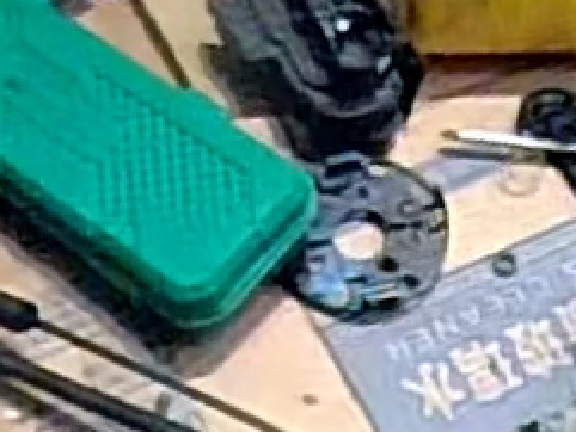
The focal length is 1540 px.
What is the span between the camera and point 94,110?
814 mm

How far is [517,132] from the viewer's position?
85.5 cm

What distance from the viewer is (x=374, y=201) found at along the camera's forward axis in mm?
827

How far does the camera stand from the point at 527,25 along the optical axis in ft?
2.735

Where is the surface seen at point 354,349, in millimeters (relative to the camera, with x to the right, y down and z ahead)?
(35, 69, 796)

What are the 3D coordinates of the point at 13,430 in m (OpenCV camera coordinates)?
(-0.137, 0.107, 0.770)

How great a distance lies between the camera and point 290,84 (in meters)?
0.838

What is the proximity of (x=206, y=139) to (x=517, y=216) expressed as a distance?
175 millimetres

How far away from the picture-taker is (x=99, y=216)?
770 millimetres

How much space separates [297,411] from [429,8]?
23.1 cm

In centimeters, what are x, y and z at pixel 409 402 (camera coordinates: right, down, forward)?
(6.2, 9.5, 78.4)

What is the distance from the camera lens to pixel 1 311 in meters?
0.794

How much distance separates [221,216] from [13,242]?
13.7 centimetres

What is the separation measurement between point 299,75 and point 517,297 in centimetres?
16.7

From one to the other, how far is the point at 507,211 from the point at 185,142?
0.180 metres

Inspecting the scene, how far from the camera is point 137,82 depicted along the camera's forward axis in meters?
0.824

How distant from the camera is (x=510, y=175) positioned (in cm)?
84.6
